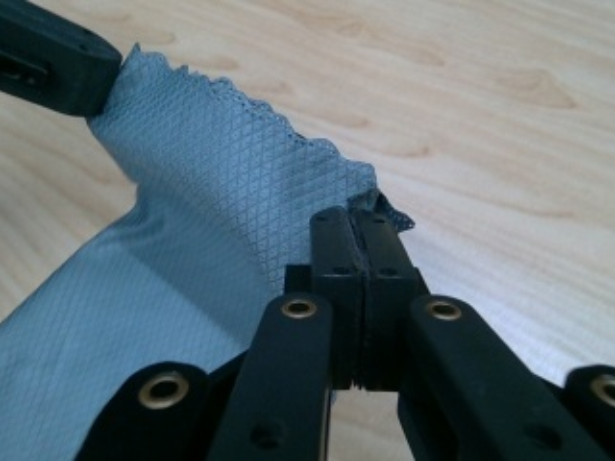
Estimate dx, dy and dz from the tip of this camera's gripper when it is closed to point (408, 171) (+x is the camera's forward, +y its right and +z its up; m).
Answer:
(0.076, 0.035, 0.033)

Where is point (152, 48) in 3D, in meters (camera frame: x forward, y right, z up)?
(0.248, -0.092, 0.108)

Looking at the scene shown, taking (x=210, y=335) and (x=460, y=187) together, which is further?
(x=460, y=187)

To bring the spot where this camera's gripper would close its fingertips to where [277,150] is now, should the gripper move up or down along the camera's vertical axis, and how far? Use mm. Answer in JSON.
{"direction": "up", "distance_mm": 28}

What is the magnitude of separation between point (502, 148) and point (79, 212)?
0.20 metres

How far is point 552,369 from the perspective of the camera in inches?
5.62

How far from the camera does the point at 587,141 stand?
18.8 centimetres

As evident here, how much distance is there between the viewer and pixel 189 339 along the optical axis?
16.0cm

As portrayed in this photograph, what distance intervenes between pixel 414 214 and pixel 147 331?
119 millimetres

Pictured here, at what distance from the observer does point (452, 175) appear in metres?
0.19

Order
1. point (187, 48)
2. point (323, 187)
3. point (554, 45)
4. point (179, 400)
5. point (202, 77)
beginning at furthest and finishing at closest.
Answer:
point (187, 48) > point (554, 45) > point (202, 77) > point (323, 187) > point (179, 400)

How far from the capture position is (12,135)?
223 mm

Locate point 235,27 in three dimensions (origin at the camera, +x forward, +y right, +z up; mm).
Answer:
(252, -43, 122)

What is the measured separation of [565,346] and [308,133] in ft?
0.46

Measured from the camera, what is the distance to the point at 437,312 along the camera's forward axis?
7.2cm

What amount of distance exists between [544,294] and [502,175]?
2.20 inches

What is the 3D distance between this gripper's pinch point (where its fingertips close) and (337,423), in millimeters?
65

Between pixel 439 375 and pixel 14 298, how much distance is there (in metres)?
0.18

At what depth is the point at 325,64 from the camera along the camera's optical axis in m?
0.23

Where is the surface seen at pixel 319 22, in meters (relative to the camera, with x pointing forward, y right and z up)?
(0.247, 0.007, 0.124)

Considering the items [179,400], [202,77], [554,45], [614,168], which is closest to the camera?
[179,400]

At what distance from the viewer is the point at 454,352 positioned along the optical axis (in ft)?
0.20

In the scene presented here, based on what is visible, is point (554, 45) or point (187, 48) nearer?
point (554, 45)

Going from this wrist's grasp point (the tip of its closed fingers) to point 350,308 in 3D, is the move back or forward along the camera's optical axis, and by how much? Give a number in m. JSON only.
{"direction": "back", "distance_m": 0.035}

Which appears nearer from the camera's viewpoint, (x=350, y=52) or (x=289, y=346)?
(x=289, y=346)

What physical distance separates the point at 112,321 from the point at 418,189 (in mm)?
138

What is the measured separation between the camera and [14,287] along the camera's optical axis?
178mm
